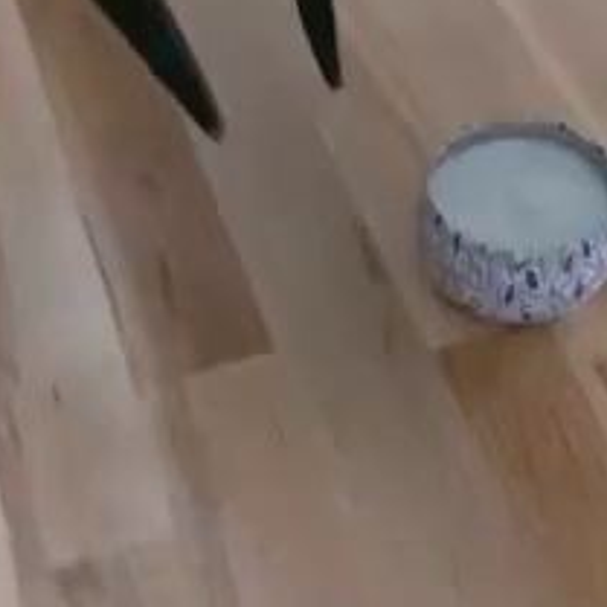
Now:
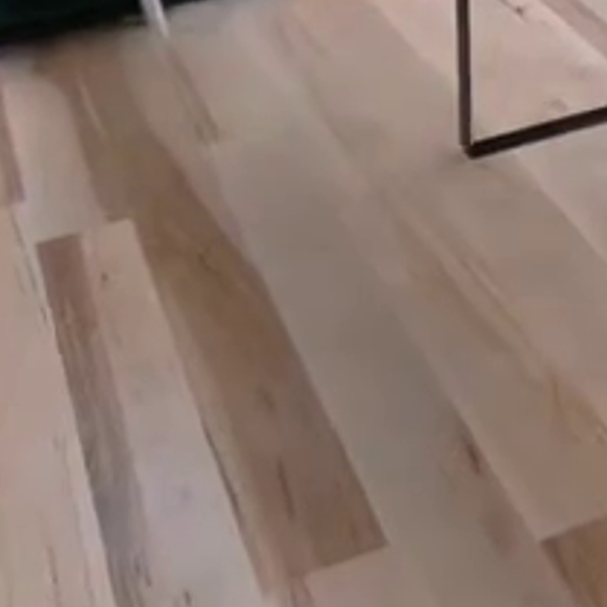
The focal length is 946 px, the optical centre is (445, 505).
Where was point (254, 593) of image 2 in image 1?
[128, 393]
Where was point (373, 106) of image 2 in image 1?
out of view
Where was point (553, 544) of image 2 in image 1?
[446, 354]
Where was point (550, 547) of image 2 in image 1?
[443, 356]
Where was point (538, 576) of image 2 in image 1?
[427, 386]
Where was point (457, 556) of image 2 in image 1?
[345, 364]
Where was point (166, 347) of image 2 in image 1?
[42, 120]
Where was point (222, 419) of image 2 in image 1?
[101, 205]
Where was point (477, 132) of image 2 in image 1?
out of view
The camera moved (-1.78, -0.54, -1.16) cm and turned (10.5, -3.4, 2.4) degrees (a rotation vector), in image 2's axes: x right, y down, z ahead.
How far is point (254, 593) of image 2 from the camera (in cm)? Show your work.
Same point in image 1: (128, 393)
Lens distortion: small
Without the rotation = (128, 393) rotated by (-10.5, 3.4, -2.4) degrees = (190, 579)
Shift in x = 190 - 254 = -64 px
Pixels from centre = 190 - 445 = -255 px
Depth = (focal length × move right - pixels from centre × move ahead) / shift = (946 × (-1.78) - (-255) × (-1.16)) / (-64) = (-1683.88 - 295.8) / (-64) = -1979.68 / (-64) = 30.9 cm
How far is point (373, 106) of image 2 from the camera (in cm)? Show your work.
Same point in image 1: out of view, so can't triangulate
Depth by eye ≈ 49.1 cm
